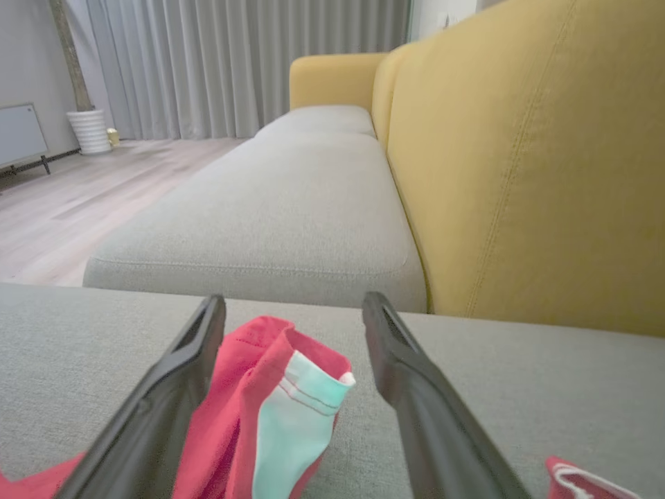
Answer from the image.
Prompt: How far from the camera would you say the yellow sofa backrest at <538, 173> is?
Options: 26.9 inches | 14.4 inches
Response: 14.4 inches

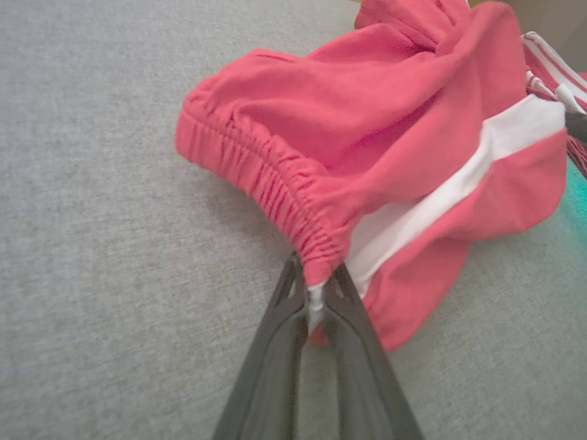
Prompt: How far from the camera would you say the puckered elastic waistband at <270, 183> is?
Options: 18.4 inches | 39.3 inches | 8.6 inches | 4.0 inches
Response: 4.0 inches

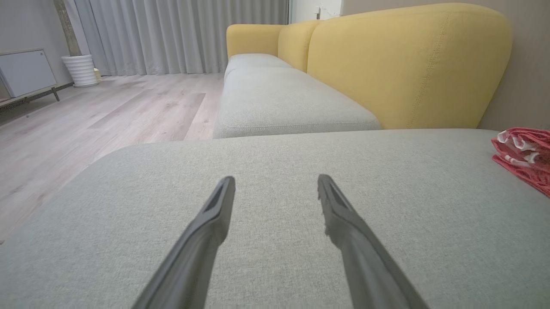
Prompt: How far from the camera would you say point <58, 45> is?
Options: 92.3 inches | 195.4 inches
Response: 92.3 inches

